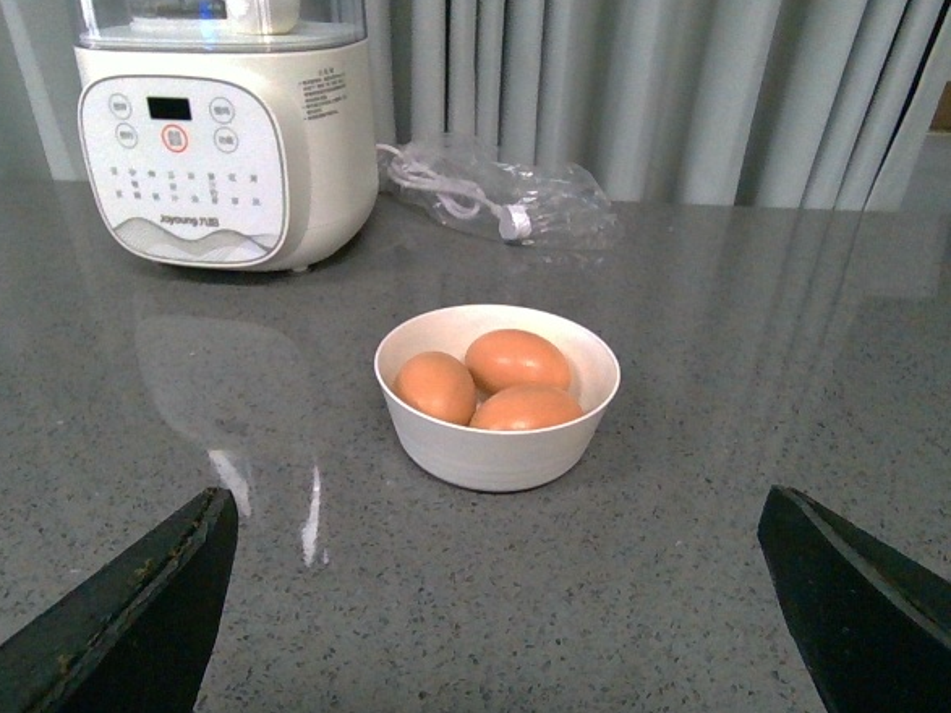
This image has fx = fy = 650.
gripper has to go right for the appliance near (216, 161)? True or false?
False
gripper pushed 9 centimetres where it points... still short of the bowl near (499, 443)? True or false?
True
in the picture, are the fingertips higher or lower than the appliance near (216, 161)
The fingertips are lower in the picture.
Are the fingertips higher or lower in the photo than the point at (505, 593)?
The fingertips are higher in the photo.
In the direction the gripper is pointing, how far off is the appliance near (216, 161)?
14.7 inches more.
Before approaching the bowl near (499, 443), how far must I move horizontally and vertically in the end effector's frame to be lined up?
The gripper should go 0.7 inches right and 3.8 inches down.
